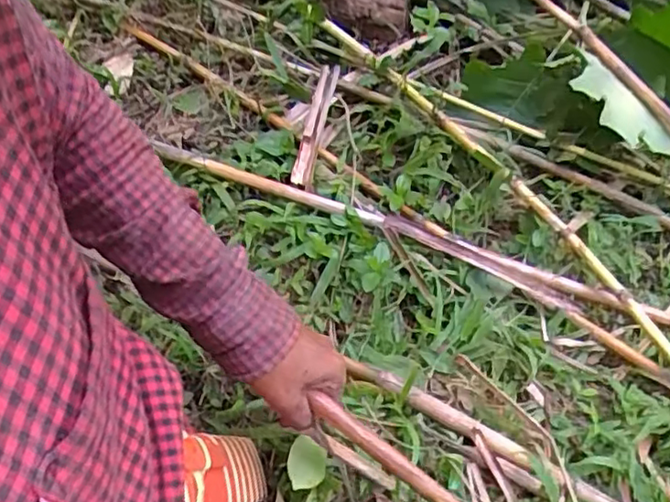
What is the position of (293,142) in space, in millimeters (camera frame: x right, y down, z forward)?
(-53, -139, 788)

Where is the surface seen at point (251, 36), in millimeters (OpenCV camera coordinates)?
(-117, -301, 864)

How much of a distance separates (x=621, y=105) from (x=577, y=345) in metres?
0.31

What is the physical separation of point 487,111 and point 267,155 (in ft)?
0.99

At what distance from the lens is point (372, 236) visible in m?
0.68

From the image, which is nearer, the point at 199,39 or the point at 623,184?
the point at 623,184

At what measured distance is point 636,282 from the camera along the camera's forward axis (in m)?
0.71

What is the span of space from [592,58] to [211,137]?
1.652ft

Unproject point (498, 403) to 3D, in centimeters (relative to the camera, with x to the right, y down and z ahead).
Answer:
(16.2, 15.1, 61.1)

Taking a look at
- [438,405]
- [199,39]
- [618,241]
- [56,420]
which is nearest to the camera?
[56,420]

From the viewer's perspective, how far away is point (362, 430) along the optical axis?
0.46 m

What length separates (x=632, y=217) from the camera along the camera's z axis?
0.77 m

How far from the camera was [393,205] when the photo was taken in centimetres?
73.8

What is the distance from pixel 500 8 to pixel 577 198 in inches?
15.04

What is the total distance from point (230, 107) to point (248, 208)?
0.585 ft

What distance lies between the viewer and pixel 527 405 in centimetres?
60.0

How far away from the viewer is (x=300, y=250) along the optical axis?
0.68 meters

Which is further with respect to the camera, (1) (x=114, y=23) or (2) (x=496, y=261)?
(1) (x=114, y=23)

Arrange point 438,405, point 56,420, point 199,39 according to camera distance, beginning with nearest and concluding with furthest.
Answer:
point 56,420 → point 438,405 → point 199,39

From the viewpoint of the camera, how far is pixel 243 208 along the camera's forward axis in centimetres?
72.7

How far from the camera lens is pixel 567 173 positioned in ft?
2.56

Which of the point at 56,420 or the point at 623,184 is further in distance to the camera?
the point at 623,184

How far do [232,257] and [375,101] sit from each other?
485 millimetres
